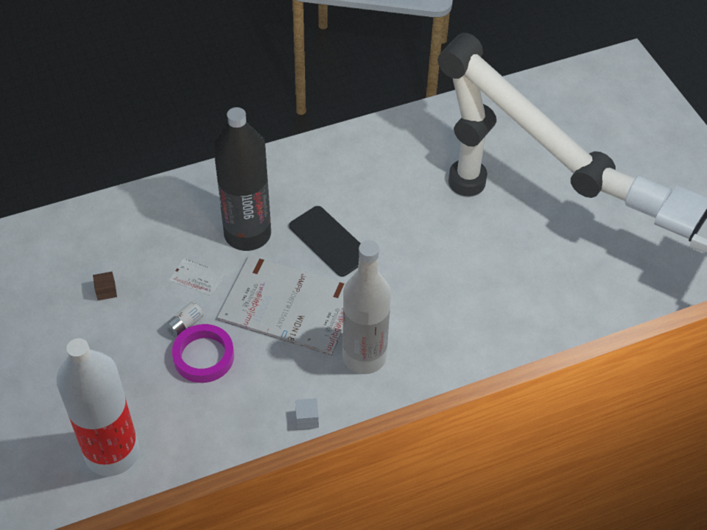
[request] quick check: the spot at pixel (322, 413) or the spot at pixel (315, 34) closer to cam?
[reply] the spot at pixel (322, 413)
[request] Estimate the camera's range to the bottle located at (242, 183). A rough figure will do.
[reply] 1.9 m
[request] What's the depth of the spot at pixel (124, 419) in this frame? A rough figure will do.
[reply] 1.7 m
